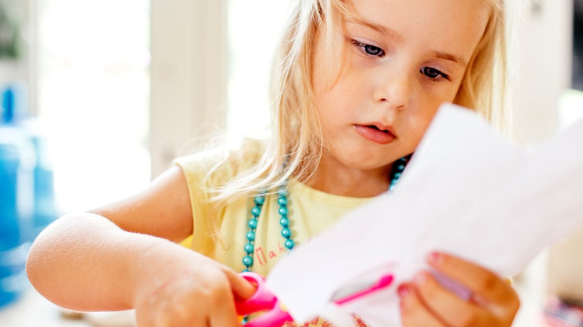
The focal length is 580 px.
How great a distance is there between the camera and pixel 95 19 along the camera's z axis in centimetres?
136

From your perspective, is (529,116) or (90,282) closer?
(90,282)

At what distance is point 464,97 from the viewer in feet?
2.26

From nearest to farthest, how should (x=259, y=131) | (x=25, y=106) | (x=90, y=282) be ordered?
(x=90, y=282) < (x=259, y=131) < (x=25, y=106)

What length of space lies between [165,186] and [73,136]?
968 mm

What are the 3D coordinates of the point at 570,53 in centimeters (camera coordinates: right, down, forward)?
(57, -23, 117)

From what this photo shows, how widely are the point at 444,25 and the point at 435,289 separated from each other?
0.27 metres

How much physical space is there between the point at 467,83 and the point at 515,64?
0.41 m

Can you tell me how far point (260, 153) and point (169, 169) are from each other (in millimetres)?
111

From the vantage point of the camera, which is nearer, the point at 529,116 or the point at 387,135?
the point at 387,135

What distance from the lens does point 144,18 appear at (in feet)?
4.11

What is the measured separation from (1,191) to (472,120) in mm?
1105

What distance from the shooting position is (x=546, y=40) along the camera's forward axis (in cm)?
114

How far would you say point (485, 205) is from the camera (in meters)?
0.30

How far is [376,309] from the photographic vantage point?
1.15 ft

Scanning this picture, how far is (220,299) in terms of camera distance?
0.36 metres

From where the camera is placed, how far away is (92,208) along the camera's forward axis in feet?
1.80

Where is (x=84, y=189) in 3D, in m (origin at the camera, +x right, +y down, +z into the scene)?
(-0.52, 0.07, 1.47)

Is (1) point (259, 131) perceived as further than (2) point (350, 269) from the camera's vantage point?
Yes

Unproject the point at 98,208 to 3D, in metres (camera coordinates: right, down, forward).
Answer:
(-0.18, 0.04, 0.54)

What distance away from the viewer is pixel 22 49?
145 cm

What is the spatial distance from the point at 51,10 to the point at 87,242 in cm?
114

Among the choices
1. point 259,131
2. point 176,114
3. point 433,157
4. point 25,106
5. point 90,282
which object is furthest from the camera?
point 25,106
